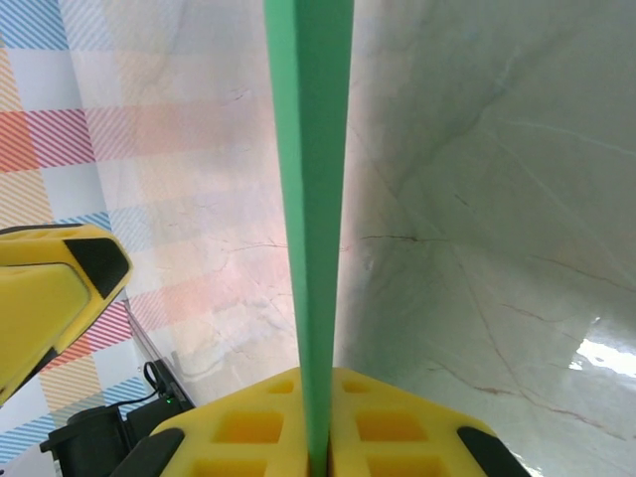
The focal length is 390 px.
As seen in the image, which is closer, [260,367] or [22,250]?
[22,250]

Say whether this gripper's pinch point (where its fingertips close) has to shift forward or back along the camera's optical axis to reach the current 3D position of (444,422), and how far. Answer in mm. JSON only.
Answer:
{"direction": "back", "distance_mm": 29}

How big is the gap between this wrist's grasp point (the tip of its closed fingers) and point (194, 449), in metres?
0.040

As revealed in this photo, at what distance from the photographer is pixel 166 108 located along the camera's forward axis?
29.8 centimetres

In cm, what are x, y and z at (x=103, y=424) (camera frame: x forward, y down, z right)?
(44.4, 21.2, -24.1)

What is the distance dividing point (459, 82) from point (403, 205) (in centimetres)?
4.2

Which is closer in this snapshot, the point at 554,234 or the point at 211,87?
the point at 554,234

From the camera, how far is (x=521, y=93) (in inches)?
3.72

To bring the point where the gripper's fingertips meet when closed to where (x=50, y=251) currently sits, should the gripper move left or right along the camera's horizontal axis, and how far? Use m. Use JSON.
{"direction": "left", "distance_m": 0.108}

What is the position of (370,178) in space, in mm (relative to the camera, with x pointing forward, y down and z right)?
(143, -23, 21)

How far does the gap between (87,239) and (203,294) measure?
0.613 ft

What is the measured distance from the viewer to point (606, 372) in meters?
0.095

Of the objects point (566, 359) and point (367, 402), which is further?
point (566, 359)

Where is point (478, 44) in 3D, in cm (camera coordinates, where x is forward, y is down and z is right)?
(10.0, -5.0, 4.3)

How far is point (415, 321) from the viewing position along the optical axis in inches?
5.58

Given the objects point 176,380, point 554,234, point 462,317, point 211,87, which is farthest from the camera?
point 176,380

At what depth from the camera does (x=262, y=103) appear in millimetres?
188

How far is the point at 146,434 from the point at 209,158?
375 mm

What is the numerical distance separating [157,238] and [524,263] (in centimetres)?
38.5

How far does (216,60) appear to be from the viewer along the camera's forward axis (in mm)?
215

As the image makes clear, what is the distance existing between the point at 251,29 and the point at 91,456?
464 mm

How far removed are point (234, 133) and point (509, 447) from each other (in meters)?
0.191

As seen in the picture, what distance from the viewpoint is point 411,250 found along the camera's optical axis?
0.135m

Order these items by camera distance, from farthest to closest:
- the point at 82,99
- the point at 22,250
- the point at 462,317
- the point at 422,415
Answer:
1. the point at 82,99
2. the point at 22,250
3. the point at 462,317
4. the point at 422,415

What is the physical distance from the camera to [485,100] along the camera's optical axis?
0.102 meters

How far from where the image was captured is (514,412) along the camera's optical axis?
118 mm

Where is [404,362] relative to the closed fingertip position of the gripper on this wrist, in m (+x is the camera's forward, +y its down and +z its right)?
(0.059, 0.013, 0.034)
